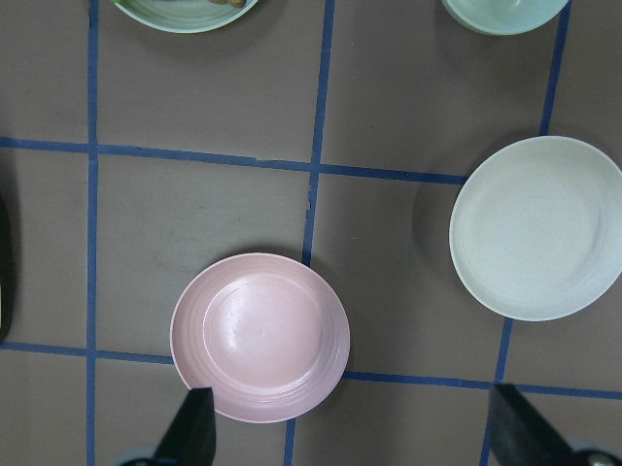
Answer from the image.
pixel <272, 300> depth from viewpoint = 517 millimetres
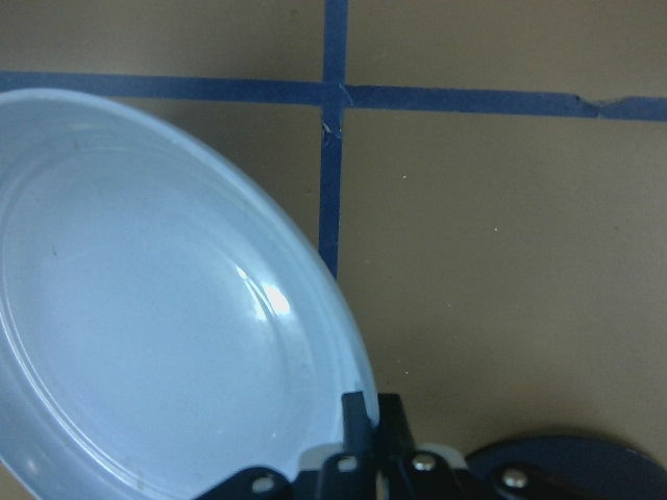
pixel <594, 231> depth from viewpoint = 230 millimetres
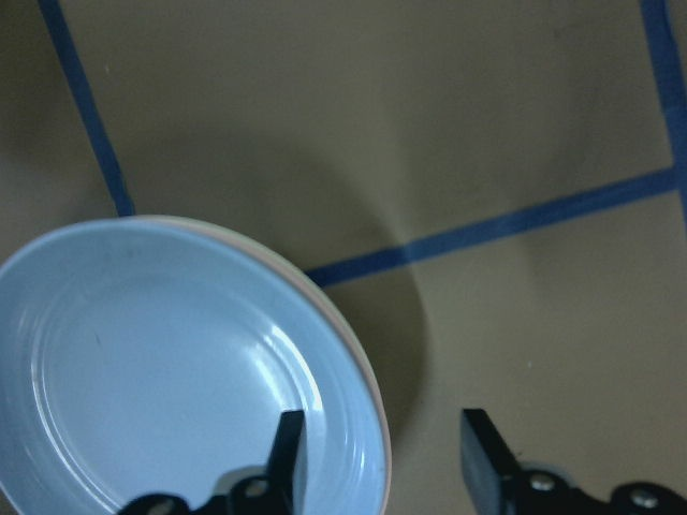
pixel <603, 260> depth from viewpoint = 214 millimetres
